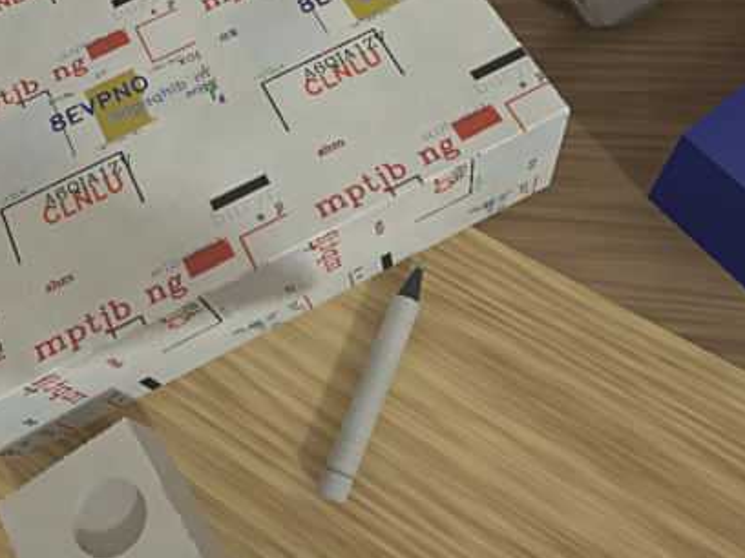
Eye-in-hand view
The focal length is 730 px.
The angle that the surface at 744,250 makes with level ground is 90 deg.
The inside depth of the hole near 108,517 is 0.5 cm.
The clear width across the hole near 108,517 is 2.4 cm.
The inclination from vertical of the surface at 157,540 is 90 deg.
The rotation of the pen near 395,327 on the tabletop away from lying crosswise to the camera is 69 deg.
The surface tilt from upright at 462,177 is 0 deg.
